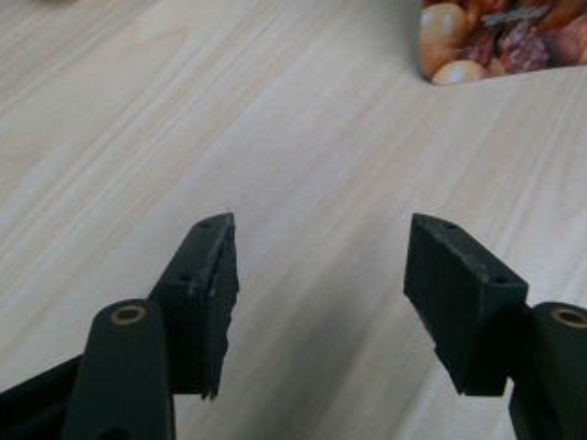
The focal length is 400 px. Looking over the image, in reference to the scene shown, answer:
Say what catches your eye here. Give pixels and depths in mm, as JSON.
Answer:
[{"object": "pouch", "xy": [532, 35], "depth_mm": 163}]

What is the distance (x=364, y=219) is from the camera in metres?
0.140

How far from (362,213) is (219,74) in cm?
8.3

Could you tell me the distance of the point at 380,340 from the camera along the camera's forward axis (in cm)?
12.5

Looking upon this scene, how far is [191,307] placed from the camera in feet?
0.228

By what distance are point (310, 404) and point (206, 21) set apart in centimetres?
15.9

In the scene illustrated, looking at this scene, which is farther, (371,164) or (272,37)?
(272,37)

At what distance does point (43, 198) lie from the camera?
0.466 ft

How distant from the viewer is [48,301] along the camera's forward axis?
0.422 ft

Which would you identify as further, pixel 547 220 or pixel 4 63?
pixel 4 63

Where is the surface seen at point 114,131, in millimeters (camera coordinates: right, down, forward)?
(-69, -34, 153)

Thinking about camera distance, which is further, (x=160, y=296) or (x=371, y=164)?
(x=371, y=164)

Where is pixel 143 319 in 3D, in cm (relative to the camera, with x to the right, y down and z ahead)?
(-2.4, 1.6, 6.5)

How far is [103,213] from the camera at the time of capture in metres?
0.140

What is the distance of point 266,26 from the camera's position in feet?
0.568

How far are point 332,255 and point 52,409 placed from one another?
0.302 ft

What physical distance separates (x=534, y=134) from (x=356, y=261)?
88mm

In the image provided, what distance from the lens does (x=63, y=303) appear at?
5.06 inches
